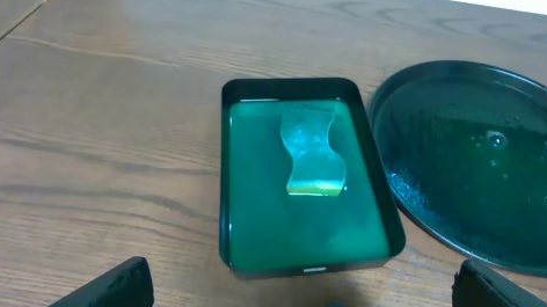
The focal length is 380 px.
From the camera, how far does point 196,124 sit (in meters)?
0.521

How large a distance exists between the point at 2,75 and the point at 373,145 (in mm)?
540

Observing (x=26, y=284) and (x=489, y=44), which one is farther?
(x=489, y=44)

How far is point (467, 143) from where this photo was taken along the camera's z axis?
500 millimetres

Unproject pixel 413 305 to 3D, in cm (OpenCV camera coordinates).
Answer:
(14.1, 15.3, 37.0)

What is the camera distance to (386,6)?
732 mm

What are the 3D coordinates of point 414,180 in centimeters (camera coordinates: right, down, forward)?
(17.7, 3.3, 46.0)

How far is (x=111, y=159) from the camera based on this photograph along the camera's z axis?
0.481 meters

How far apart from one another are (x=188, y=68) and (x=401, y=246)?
0.406 metres

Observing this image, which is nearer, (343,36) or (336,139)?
(336,139)

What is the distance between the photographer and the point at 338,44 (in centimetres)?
64.4

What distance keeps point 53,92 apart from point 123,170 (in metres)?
0.188

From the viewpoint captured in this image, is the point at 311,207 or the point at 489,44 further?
the point at 489,44

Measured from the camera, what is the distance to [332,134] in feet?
1.626

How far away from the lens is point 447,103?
547mm

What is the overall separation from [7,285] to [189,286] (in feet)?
0.564

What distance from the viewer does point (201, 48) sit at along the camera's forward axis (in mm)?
628
